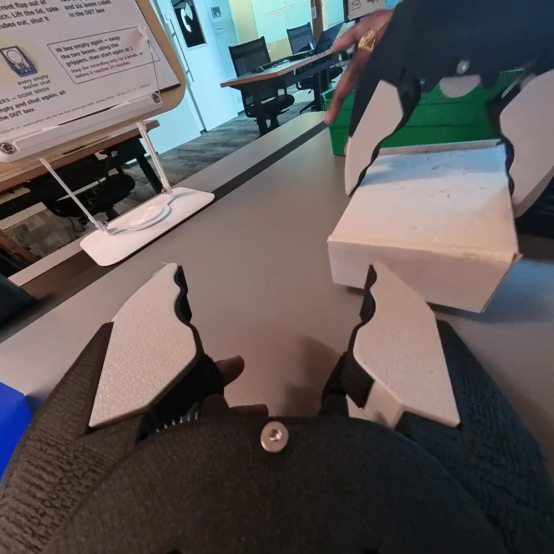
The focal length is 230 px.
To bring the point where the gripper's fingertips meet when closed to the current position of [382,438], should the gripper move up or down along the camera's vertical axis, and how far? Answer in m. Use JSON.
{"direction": "down", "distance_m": 0.044}

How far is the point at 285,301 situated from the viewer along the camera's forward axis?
0.226 m

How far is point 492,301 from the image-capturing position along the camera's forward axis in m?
0.179

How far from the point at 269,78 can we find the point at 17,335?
7.997ft

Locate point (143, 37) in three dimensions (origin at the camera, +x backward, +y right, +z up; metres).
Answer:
(-0.333, -0.192, 0.344)

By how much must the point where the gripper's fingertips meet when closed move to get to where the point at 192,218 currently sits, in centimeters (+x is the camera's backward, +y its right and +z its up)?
(-25.9, -14.6, 9.1)

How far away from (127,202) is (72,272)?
9.638ft

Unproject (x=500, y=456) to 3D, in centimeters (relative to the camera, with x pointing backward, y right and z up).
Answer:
(-4.9, 4.8, -3.8)

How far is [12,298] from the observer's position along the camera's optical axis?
0.302 meters

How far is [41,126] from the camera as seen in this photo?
28.4 centimetres

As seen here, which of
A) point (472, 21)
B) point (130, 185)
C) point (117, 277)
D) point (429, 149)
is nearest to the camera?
point (472, 21)

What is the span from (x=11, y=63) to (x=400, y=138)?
49.9cm

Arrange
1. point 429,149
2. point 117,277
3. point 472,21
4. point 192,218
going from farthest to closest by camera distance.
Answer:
point 192,218 → point 117,277 → point 429,149 → point 472,21

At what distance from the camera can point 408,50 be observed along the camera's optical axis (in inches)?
5.43

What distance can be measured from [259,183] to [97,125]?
0.249 meters

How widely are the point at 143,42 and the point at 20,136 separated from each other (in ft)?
0.704

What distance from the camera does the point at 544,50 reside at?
116mm

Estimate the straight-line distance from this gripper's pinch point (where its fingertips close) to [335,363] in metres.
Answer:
0.091

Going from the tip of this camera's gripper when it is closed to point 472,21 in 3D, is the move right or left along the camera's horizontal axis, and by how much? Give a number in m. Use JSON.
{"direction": "right", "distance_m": 0.101}

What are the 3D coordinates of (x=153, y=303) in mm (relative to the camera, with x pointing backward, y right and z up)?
(-92, -49, -10)

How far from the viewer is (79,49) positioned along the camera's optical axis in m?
0.294

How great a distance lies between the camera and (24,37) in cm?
26.4

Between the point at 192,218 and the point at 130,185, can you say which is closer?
the point at 192,218

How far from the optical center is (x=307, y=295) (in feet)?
0.742

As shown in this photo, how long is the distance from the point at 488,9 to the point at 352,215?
11.8 centimetres

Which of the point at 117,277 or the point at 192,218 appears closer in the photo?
the point at 117,277
